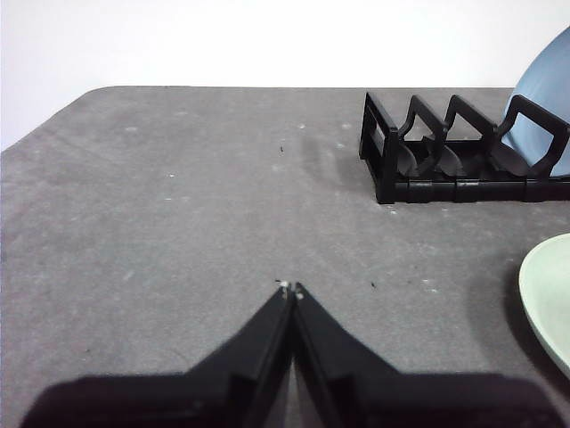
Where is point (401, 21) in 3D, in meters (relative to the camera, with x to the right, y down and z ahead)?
(0.187, -0.331, 0.697)

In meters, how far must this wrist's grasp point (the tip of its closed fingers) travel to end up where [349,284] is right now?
0.18

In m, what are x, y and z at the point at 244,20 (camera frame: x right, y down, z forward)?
(-0.081, -0.331, 0.695)

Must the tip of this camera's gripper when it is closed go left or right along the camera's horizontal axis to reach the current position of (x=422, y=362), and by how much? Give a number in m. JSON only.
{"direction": "right", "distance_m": 0.080}

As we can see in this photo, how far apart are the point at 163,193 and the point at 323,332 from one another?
35.4cm

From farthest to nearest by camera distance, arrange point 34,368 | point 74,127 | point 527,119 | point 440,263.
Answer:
point 74,127 > point 527,119 > point 440,263 > point 34,368

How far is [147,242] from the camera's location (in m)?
0.34

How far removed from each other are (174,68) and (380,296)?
24.03 inches

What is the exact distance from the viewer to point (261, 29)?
0.70 m

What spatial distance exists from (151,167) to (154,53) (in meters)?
0.35

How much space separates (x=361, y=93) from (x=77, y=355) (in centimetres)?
60.9

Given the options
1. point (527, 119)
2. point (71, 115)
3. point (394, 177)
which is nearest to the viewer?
point (394, 177)

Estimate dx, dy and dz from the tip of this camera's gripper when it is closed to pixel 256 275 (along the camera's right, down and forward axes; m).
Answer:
(-0.027, 0.020, 0.179)

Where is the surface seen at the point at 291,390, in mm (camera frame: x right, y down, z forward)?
(0, 101, 234)

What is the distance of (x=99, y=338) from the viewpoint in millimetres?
261

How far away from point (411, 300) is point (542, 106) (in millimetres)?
324

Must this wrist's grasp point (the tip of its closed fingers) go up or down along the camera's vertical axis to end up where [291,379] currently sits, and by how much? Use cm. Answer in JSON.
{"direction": "down", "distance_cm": 7.1}

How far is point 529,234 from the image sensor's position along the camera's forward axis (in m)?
0.36

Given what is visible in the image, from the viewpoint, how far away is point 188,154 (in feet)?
1.63

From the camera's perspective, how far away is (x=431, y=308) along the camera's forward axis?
0.29 metres

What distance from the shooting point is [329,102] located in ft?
2.21

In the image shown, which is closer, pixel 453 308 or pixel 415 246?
pixel 453 308

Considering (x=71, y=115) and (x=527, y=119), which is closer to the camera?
(x=527, y=119)

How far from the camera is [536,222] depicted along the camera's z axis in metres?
0.38

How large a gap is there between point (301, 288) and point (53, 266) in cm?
26.8

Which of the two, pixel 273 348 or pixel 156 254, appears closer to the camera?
pixel 273 348

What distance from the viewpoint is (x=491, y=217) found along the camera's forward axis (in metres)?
0.39
